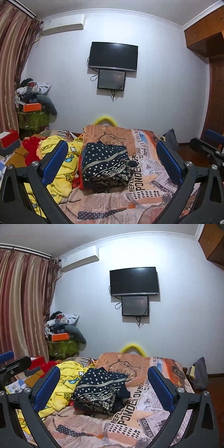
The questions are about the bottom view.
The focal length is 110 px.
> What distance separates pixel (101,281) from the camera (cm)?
That's 162.4 centimeters.
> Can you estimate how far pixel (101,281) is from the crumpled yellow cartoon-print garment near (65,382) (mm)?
They're about 1607 millimeters apart.
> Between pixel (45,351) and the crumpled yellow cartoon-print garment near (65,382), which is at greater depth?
The farther one is pixel (45,351).
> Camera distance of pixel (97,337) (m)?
Depth: 1.829 meters.
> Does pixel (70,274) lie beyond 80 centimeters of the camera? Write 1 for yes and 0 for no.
1
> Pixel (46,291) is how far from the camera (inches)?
Estimated at 68.8 inches.
